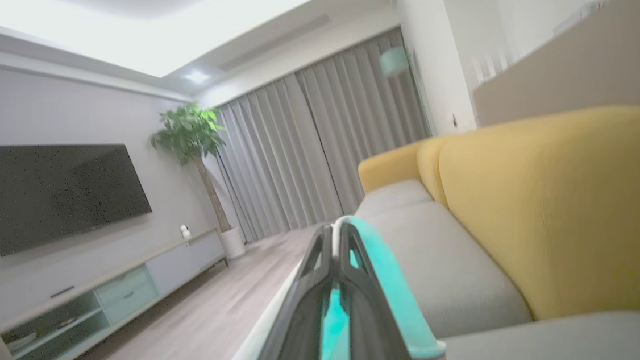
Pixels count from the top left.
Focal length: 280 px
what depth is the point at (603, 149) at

0.465 m.

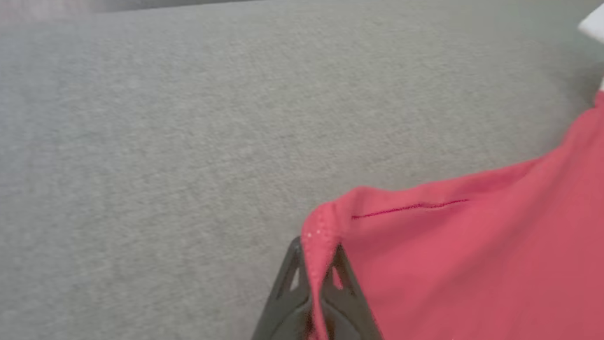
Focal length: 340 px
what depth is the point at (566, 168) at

0.177 m.

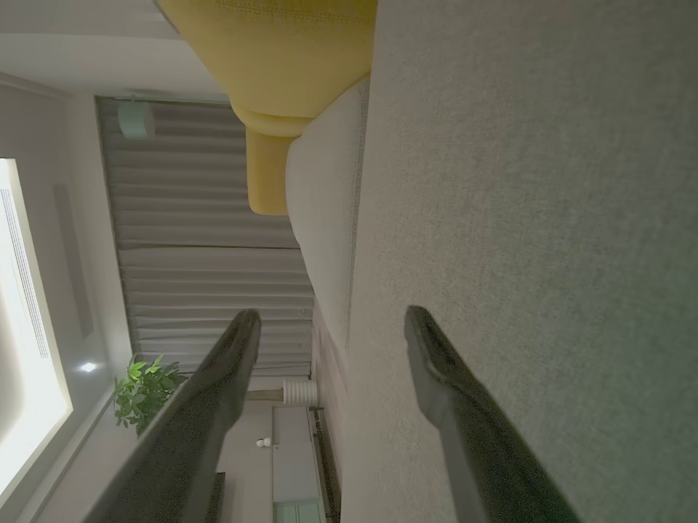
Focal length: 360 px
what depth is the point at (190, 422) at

0.066 m.

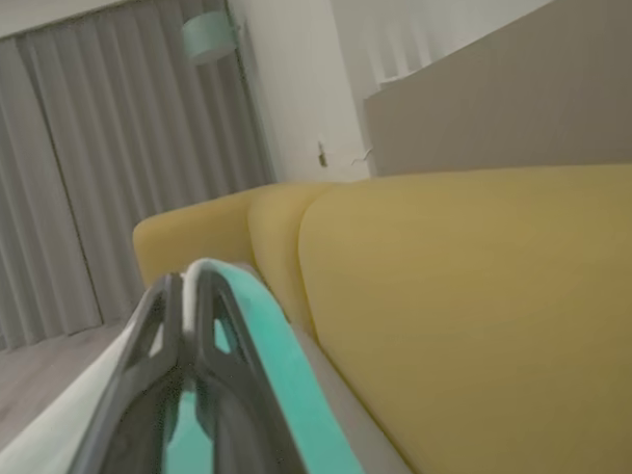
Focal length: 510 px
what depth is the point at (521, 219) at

0.539 m.

